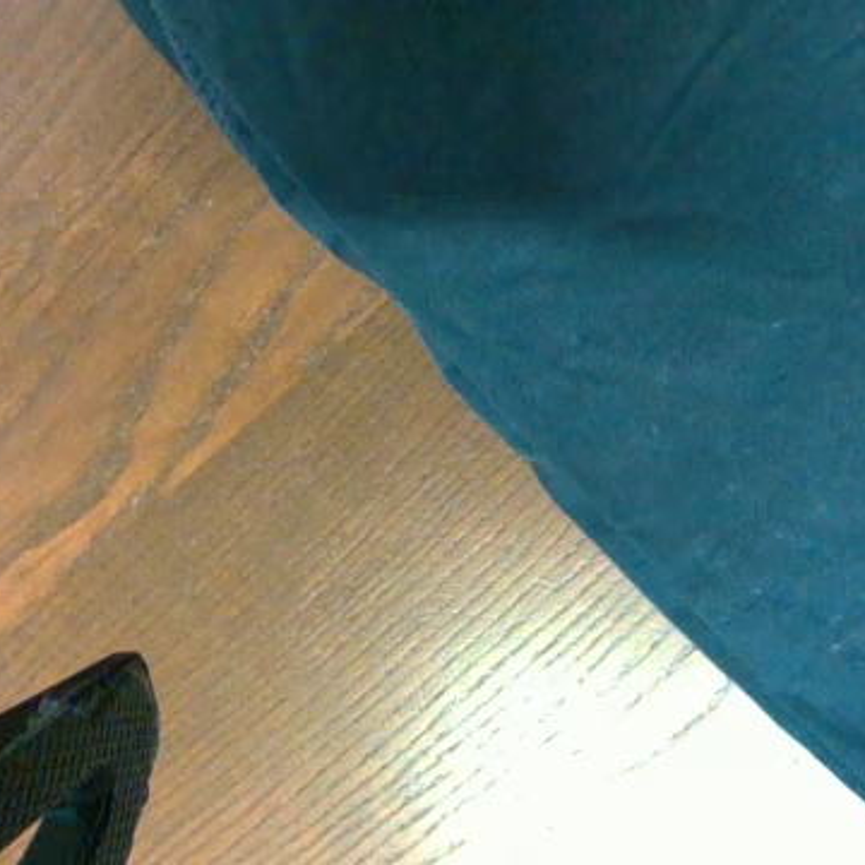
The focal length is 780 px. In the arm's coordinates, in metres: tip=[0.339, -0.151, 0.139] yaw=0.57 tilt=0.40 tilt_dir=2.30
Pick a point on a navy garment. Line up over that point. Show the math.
Navy garment: at (839, 263)
Going straight down, the gripper lands at: (565, 522)
Error right in the image ≈ 0.078 m
Error up in the image ≈ 0.077 m
Image right, in the arm's axes = (cos(yaw), sin(yaw)) = (cos(0.57), sin(0.57)) = (0.842, 0.540)
Image up, in the arm's axes = (-sin(yaw), cos(yaw)) = (-0.540, 0.842)
Move = error right · image right + error up · image up = 0.078 · (0.842, 0.540) + 0.077 · (-0.540, 0.842) = (0.024, 0.107) m
Target = tip + move = (0.339, -0.151) + (0.024, 0.107) = (0.363, -0.044) m
Length of the move = √(0.024² + 0.107²) = 0.110 m
Lined up before moving (within 0.02 m)? 0.110 ≥ 0.02, so no
